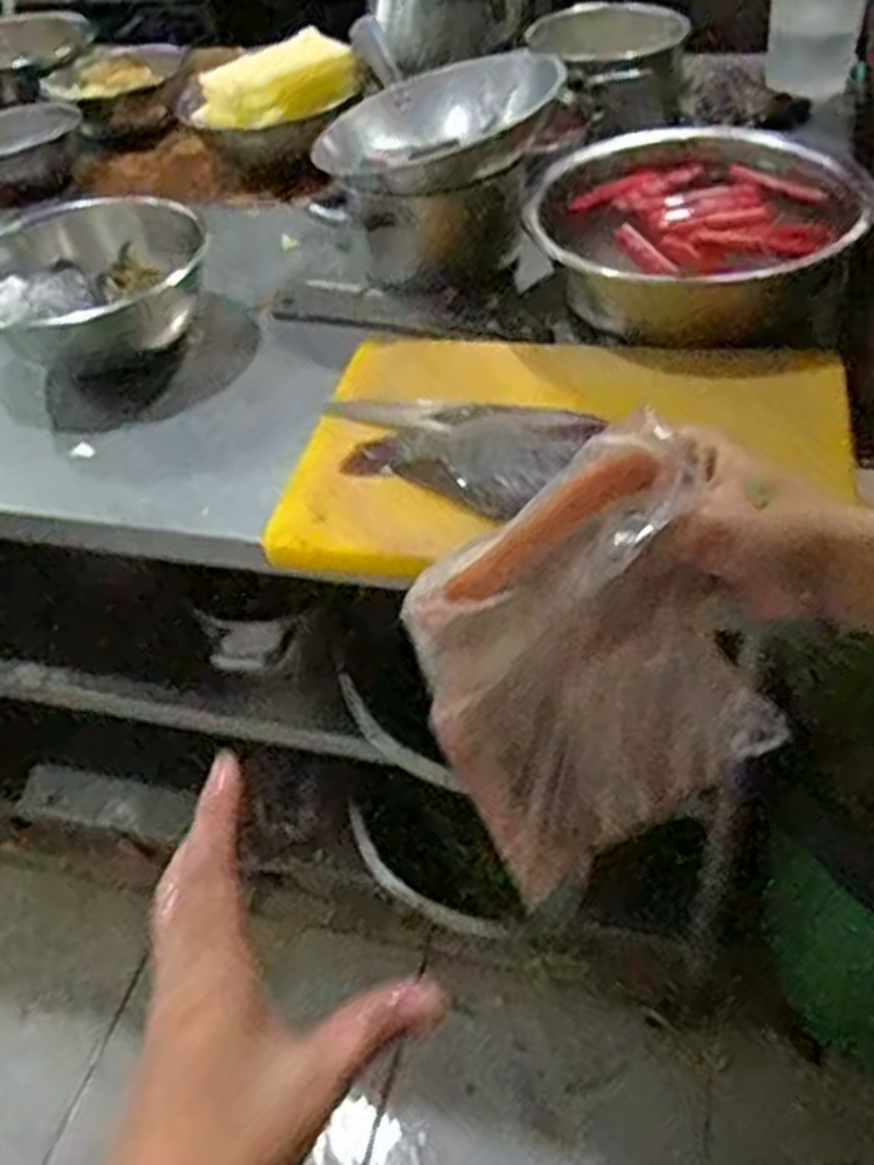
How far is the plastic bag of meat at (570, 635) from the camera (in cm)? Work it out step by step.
Opposite edges: (425, 680), (709, 456)
Real size ≈ 16.7 cm
Size in pixels = sqrt((709 - 425)^2 + (680 - 456)^2) = 362 px
Focal length ≈ 1000 px
Distance from the camera = focal length * real size / size in pixels = 1000 * 16.7 / 362 = 46.1 cm
